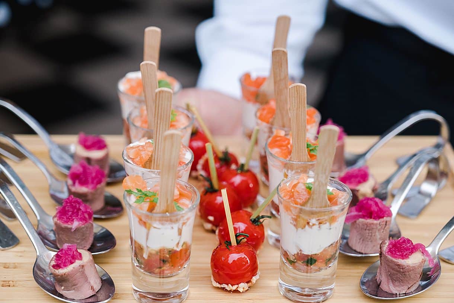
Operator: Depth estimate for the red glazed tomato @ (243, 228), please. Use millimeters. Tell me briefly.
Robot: 558 mm, roughly.
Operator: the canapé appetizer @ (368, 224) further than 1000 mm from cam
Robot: no
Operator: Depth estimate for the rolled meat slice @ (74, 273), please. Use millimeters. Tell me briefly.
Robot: Its depth is about 510 mm.
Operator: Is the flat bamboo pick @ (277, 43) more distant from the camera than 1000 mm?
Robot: no
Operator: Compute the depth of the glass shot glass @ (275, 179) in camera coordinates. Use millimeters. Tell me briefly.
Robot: I'd estimate 577 mm.
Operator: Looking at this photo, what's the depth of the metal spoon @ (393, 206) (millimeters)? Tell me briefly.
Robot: It's roughly 613 mm from the lens.
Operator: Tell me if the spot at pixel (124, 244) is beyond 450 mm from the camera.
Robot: yes
